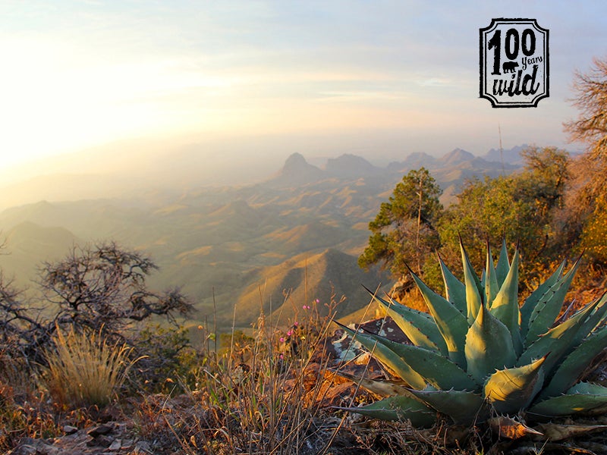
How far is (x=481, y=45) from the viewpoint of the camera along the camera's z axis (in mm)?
8812

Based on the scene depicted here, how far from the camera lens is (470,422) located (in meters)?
2.36

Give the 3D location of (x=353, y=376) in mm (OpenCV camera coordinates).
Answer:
(310, 931, 2594)

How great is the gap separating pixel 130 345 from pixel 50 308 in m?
2.34

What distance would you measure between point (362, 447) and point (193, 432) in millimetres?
1107

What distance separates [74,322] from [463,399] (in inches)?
317

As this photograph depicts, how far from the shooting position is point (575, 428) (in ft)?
6.93

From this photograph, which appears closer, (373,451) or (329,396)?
(373,451)

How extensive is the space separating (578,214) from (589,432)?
18.2 meters

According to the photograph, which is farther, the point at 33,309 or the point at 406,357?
the point at 33,309

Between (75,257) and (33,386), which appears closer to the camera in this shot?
(33,386)

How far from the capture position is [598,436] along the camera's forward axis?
7.72ft

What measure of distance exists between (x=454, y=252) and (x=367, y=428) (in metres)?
12.6

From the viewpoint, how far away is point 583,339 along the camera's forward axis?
2.51 m

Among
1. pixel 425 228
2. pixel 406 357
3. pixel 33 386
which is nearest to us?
pixel 406 357

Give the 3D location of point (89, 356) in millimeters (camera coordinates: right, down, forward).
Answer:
(-2457, 1483, 4762)

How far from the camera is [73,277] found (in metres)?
10.1

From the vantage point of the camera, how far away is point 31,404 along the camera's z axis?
4.20m

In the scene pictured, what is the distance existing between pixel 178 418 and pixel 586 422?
8.86 ft

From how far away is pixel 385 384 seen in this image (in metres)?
2.54

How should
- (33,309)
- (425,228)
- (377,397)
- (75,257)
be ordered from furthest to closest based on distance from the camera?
(425,228), (75,257), (33,309), (377,397)

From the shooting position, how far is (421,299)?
9.45 m

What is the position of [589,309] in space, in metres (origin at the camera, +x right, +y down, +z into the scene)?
(1.53, 0.44, 2.23)
